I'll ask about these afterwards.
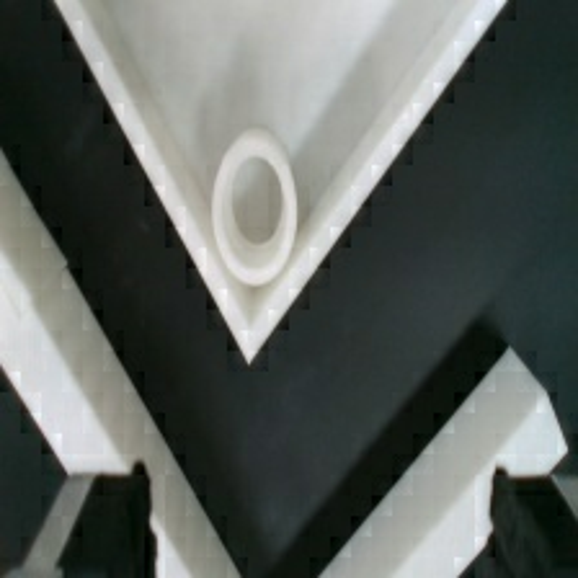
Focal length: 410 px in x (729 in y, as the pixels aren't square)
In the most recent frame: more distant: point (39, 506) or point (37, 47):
point (39, 506)
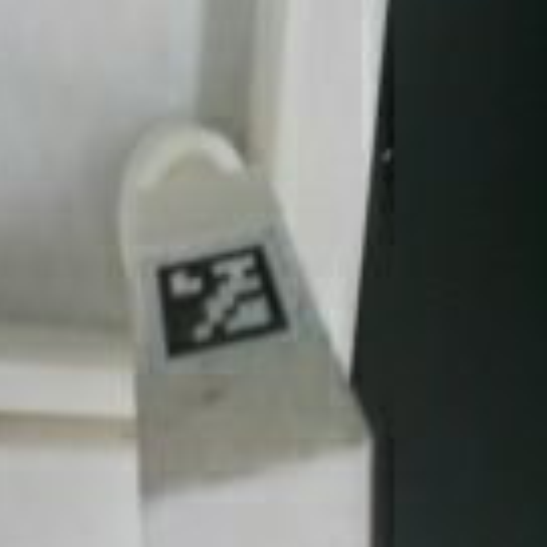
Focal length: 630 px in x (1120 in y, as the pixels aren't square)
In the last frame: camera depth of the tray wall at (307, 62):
0.160 m
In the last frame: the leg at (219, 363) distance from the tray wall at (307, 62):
0.075 m
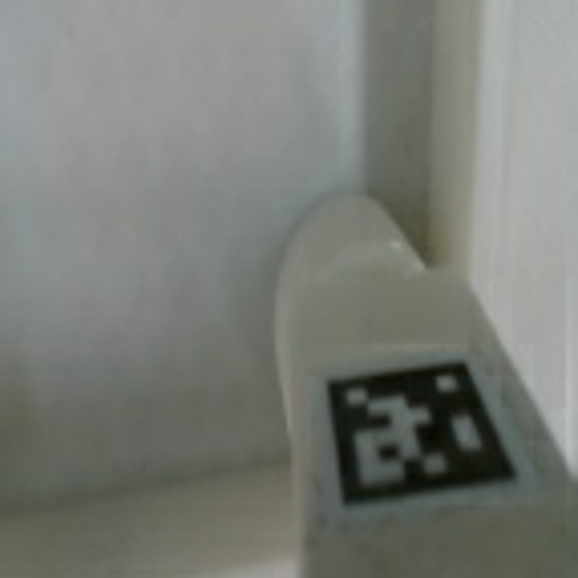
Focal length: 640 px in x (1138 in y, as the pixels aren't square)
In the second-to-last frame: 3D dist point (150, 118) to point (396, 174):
0.080 m
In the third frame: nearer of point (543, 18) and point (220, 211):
point (543, 18)
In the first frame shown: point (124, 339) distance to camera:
0.193 m
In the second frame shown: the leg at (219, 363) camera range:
0.096 m
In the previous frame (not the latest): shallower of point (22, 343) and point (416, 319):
point (22, 343)
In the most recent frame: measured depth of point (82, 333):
0.137 m
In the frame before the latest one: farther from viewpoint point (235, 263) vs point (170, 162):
point (170, 162)
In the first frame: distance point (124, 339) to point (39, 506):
0.070 m
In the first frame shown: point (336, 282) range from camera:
0.193 m
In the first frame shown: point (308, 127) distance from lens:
0.180 m
